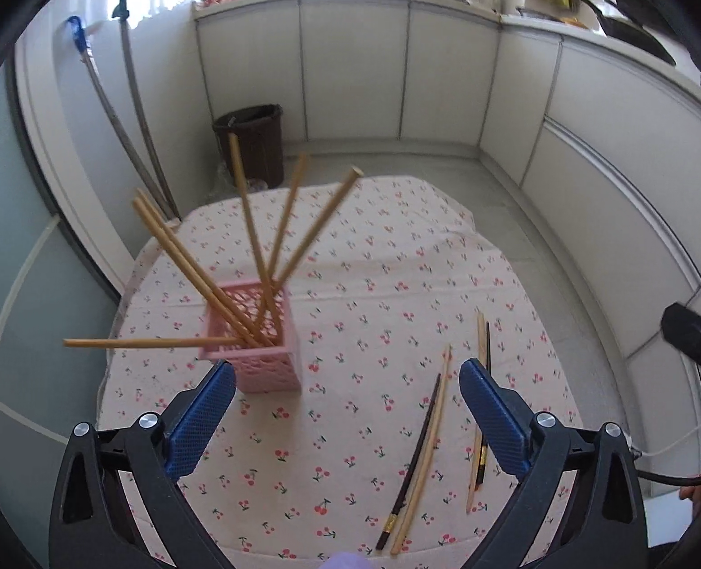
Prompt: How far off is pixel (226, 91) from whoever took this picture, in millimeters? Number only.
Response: 824

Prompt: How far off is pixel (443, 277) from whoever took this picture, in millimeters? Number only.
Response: 368

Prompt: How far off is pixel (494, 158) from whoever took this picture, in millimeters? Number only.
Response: 1009

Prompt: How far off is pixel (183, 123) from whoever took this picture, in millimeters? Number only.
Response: 690

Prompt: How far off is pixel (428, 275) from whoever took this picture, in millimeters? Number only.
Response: 367

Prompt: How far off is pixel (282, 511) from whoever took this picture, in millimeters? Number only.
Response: 189

